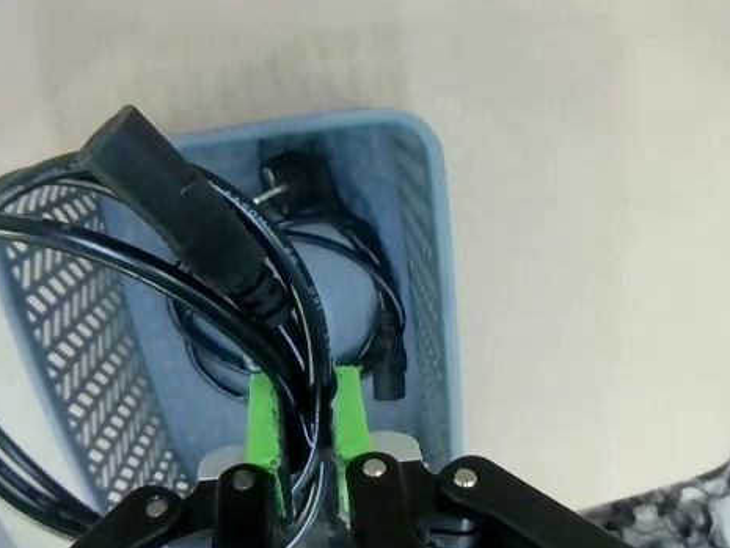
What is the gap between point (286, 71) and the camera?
336 mm

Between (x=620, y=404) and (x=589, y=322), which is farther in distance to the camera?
(x=620, y=404)

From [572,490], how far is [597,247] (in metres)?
0.23

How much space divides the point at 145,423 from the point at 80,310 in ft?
0.37

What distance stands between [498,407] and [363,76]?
0.27 m

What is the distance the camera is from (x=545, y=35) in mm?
331

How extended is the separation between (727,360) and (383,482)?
0.46 meters

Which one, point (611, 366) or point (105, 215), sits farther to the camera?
point (611, 366)

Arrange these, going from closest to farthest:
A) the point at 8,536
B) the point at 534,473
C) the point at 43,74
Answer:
the point at 43,74 → the point at 534,473 → the point at 8,536

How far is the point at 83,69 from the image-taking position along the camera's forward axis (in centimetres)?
32.7

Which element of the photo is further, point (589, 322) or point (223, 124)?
point (589, 322)

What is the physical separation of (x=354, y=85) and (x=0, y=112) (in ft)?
0.82

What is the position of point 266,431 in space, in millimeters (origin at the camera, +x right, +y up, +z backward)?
(-22, -35, -124)

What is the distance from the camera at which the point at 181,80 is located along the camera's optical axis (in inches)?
13.17

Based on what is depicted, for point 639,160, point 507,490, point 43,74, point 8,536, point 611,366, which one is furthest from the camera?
point 8,536

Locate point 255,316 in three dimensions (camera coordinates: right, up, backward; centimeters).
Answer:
(-2.5, -1.0, -12.9)

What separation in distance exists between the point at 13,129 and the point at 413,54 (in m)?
0.28

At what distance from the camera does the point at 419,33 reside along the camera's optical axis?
33.0 cm

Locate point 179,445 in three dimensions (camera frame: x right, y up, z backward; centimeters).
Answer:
(-14.9, -14.0, -43.4)

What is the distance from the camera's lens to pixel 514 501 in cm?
9.9

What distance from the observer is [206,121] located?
0.35 m

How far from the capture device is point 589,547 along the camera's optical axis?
0.280 feet

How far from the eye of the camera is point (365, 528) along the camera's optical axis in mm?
91
